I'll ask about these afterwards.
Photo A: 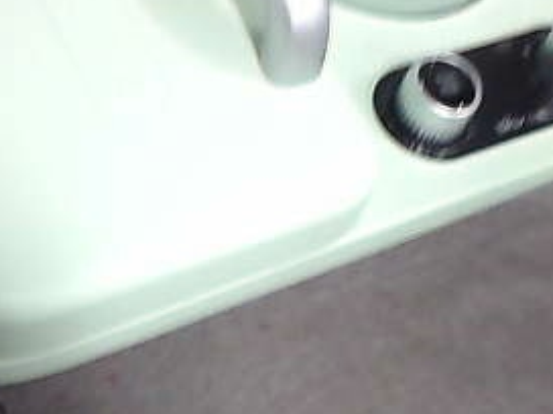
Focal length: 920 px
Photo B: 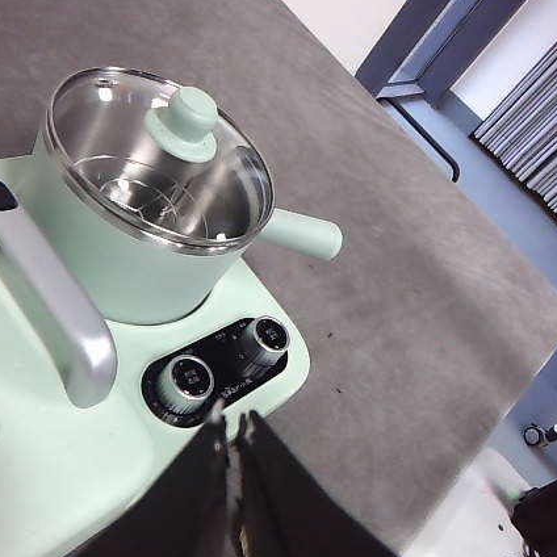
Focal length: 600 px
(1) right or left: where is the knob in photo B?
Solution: Left
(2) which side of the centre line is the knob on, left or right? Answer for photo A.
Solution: Right
